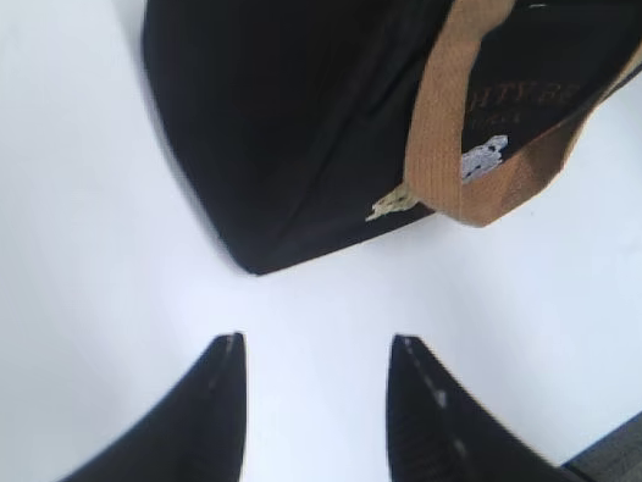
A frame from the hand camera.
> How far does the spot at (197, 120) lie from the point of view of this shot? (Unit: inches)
~9.8 inches
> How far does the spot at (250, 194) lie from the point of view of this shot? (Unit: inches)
~9.2 inches
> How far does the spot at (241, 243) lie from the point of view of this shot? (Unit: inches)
~9.7 inches
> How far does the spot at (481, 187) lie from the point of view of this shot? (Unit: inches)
~10.7 inches
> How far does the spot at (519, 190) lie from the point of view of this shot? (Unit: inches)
~10.8 inches
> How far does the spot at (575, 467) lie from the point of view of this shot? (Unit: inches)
~11.6 inches
